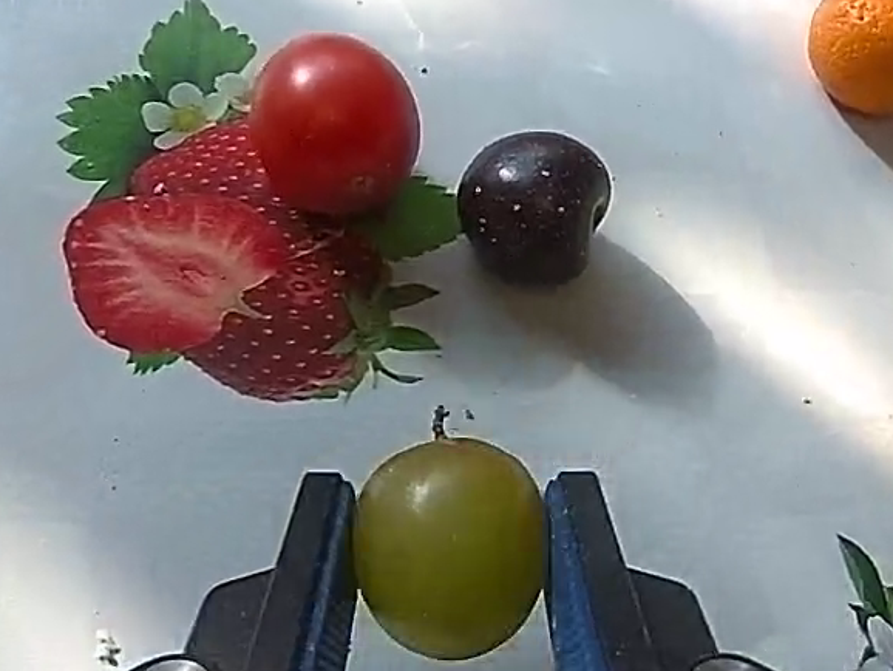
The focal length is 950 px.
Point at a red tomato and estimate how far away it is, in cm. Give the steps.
Location: (334, 108)
Opposite edges: (324, 214), (344, 36)
Apparent size = √((344 − 324)² + (214 − 36)²) = 179 px
Actual size ≈ 3.1 cm
Distance = focal length × actual size / apparent size = 950 × 3.1 / 179 = 16.5 cm
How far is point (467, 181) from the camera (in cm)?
16.9
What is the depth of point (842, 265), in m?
0.193
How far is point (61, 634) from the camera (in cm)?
12.7
